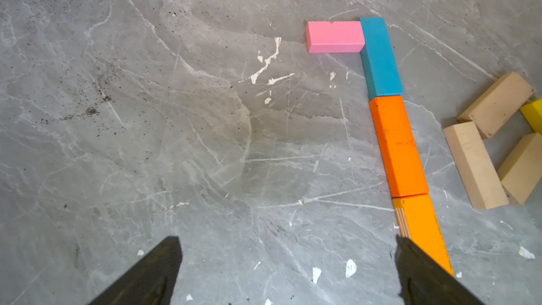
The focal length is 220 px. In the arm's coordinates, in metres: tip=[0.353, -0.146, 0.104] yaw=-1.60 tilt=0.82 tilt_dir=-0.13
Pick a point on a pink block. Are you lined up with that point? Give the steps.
Pink block: at (335, 36)
Spot straight below the gripper: (270, 230)
Offset right in the picture ≈ 0.065 m
Offset up in the picture ≈ 0.178 m
Picture right, in the arm's axes = (cos(yaw), sin(yaw)) = (cos(-1.60), sin(-1.60)) = (-0.029, -1.000)
Picture up, in the arm's axes = (-sin(yaw), cos(yaw)) = (1.000, -0.029)
Move = offset right × picture right + offset up × picture up = 0.065 × (-0.029, -1.000) + 0.178 × (1.000, -0.029) = (0.176, -0.070) m
New position = tip + move = (0.353, -0.146) + (0.176, -0.070) = (0.529, -0.216) m
Length of the move = √(0.176² + (-0.070)²) = 0.189 m
Lined up (within 0.02 m)? 0.189 ≥ 0.02, so no
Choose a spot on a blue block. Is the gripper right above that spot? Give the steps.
Blue block: at (381, 56)
Spot straight below the gripper: (270, 230)
Offset right in the picture ≈ 0.113 m
Offset up in the picture ≈ 0.158 m
Picture right, in the arm's axes = (cos(yaw), sin(yaw)) = (cos(-1.60), sin(-1.60)) = (-0.029, -1.000)
Picture up, in the arm's axes = (-sin(yaw), cos(yaw)) = (1.000, -0.029)
Move = offset right × picture right + offset up × picture up = 0.113 × (-0.029, -1.000) + 0.158 × (1.000, -0.029) = (0.155, -0.118) m
New position = tip + move = (0.353, -0.146) + (0.155, -0.118) = (0.508, -0.264) m
Length of the move = √(0.155² + (-0.118)²) = 0.195 m
Lined up (within 0.02 m)? 0.195 ≥ 0.02, so no
